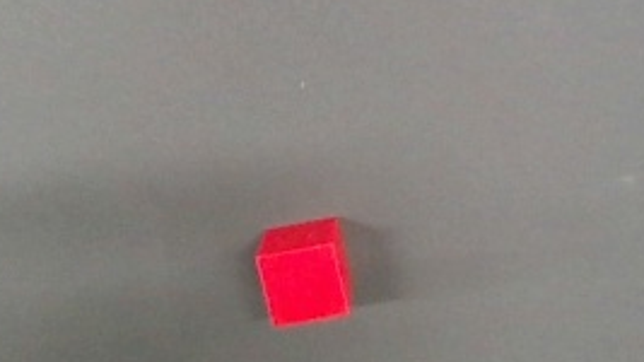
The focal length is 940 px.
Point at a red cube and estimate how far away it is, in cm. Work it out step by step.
Pixel: (302, 261)
Edges: (262, 281), (347, 264)
Size in the image = √((347 - 262)² + (281 - 264)²) = 87 px
Real size ≈ 3.7 cm
Depth = focal length × real size / size in the image = 940 × 3.7 / 87 = 40.0 cm
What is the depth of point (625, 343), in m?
0.442
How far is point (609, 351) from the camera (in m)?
0.444
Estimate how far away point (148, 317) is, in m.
0.451
